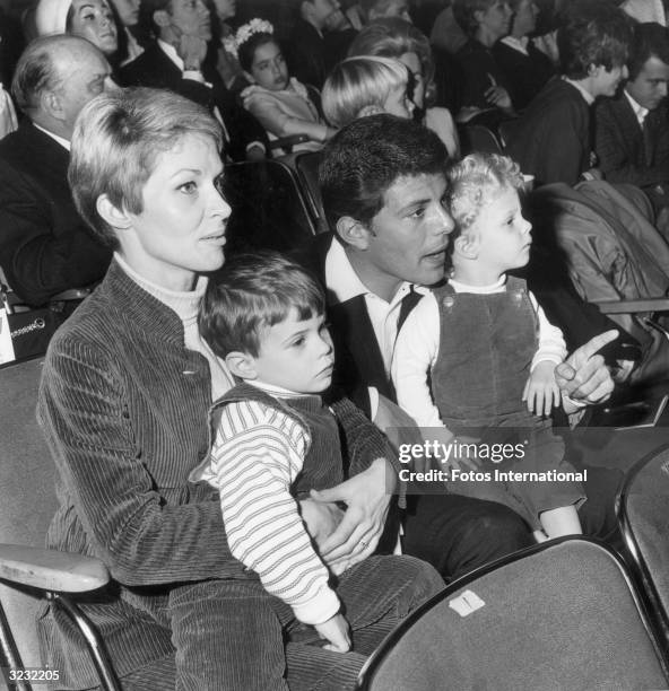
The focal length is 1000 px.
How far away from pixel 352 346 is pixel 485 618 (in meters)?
0.72

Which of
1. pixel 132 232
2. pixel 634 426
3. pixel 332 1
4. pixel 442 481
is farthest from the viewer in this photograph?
pixel 332 1

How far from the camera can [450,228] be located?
5.46 ft

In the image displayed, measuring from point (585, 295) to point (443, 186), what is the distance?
83 centimetres

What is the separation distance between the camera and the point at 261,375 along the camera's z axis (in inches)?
52.3

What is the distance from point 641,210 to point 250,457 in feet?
6.47

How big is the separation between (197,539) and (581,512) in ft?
2.46

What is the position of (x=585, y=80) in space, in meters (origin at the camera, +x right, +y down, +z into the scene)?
(0.78, -0.82, 3.10)

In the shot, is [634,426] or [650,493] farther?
[634,426]

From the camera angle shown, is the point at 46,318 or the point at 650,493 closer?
the point at 650,493

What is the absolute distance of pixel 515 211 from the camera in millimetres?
1702

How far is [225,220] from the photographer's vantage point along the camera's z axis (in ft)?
4.50

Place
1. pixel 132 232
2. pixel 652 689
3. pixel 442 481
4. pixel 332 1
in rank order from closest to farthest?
pixel 652 689 → pixel 132 232 → pixel 442 481 → pixel 332 1

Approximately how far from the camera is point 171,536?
121 cm

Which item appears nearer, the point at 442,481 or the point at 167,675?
the point at 167,675

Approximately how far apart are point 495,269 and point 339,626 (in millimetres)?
734

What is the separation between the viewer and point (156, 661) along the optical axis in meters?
1.29

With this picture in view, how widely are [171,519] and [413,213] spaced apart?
0.71 metres

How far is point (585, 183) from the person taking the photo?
2742 millimetres

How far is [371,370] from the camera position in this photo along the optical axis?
5.59 feet

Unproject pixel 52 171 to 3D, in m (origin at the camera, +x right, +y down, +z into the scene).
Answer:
(-0.59, -0.36, 2.07)

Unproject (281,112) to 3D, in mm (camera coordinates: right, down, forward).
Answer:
(-179, -795, 3396)

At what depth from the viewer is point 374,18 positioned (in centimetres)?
314
